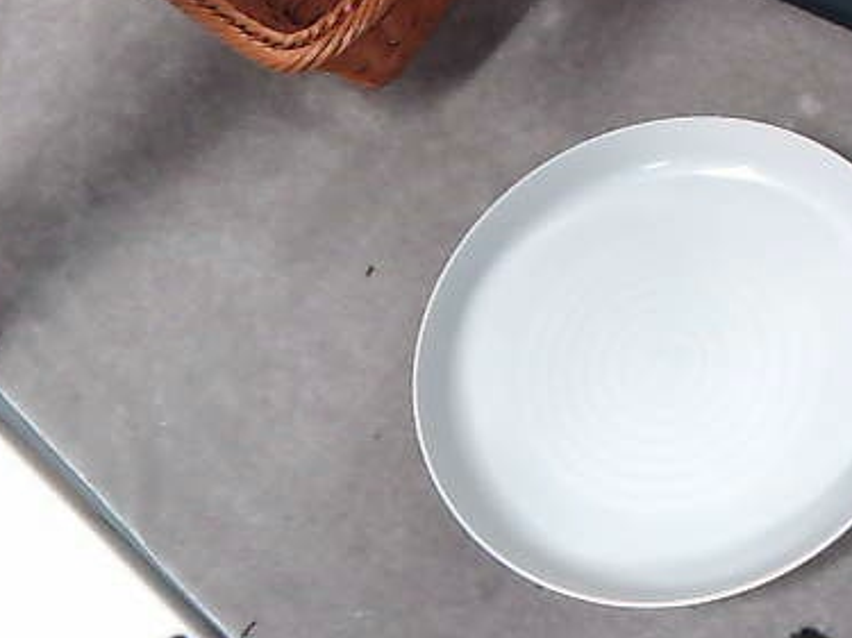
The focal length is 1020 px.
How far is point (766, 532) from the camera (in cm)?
34.0
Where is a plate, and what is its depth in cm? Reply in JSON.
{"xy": [680, 337], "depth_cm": 37.5}
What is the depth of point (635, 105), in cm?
41.9
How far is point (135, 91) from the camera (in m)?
0.536
